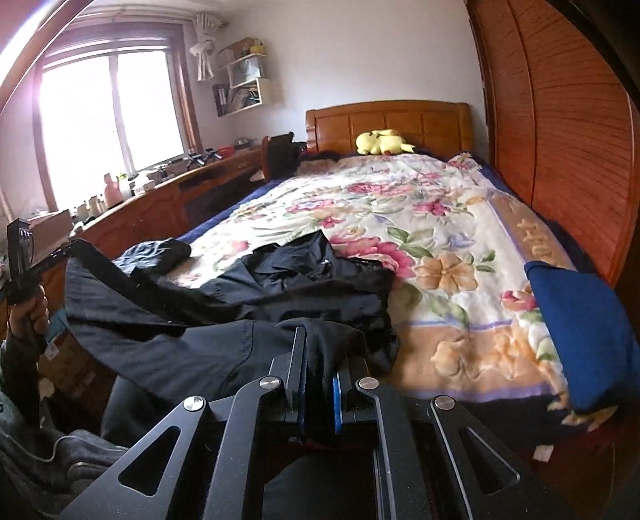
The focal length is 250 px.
Find the distance between the spot at pixel [209, 97] and the camera. Give it in meters. Number only. Answer: 1.76
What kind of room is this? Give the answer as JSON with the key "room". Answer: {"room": "bedroom"}
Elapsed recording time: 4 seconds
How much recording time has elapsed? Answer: 4 seconds
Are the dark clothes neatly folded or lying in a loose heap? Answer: Lying in a loose heap
Could you figure out which of the spot at pixel [197, 139] and the floral blanket @ [400, 208] is farther away? Answer: spot at pixel [197, 139]
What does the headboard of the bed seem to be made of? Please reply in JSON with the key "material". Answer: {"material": "wood"}
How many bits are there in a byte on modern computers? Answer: Eight bits
